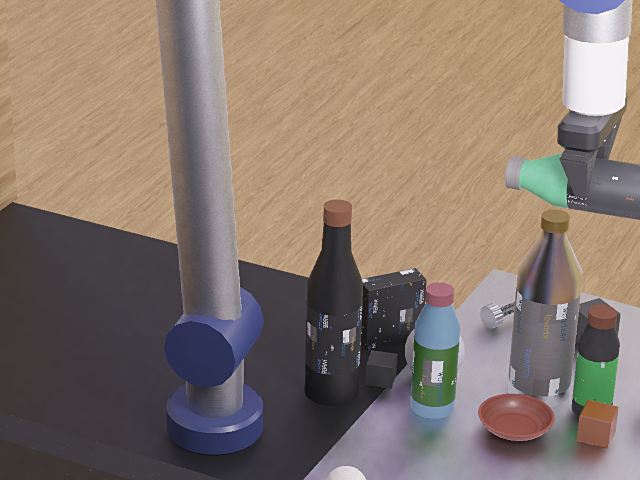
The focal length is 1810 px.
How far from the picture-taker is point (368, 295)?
2043 mm

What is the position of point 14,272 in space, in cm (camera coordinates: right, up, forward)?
(-37.4, -4.0, 221.5)

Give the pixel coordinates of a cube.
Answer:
(597, 423)

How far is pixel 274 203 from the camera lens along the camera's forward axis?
14.427ft

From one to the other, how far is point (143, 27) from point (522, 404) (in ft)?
11.712

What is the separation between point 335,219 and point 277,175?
265.4cm

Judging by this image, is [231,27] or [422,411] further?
[231,27]

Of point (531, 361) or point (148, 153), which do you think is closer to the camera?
point (531, 361)

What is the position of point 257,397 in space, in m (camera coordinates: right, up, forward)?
(-0.066, -0.168, 1.925)

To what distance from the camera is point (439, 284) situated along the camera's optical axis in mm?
1918

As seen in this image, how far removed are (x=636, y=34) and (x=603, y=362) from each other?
3619mm

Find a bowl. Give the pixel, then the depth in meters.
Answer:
(516, 416), 1.959 meters

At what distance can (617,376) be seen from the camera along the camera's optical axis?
6.699 feet

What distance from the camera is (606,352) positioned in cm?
192.3

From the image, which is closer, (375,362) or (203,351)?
(203,351)

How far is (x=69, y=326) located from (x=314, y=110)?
2.820 m

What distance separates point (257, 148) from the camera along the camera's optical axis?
15.300 feet

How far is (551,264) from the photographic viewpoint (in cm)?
190.8

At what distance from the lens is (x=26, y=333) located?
2.092 m
